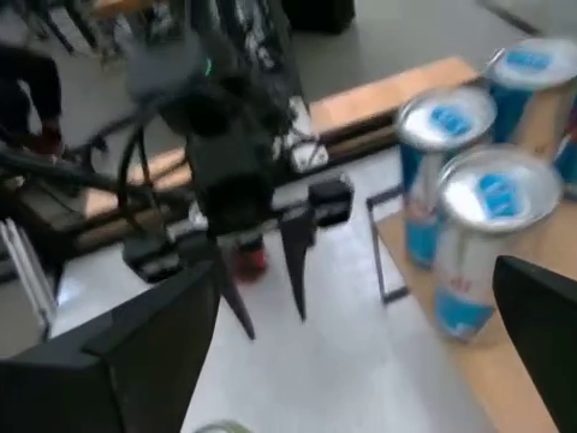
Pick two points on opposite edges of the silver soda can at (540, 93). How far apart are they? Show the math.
Actual size ≈ 5.3 cm
Edges: (486, 76), (571, 103)
Apparent size = sqrt((571 - 486)^2 + (103 - 76)^2) = 89 px
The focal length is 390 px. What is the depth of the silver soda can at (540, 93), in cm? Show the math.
Depth = focal length * actual size / apparent size = 390 * 5.3 / 89 = 23.2 cm
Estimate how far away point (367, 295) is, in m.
0.483
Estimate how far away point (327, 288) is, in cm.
50.0
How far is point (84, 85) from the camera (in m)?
2.530
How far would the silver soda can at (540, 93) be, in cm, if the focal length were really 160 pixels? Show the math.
Depth = focal length * actual size / apparent size = 160 * 5.3 / 89 = 9.5 cm
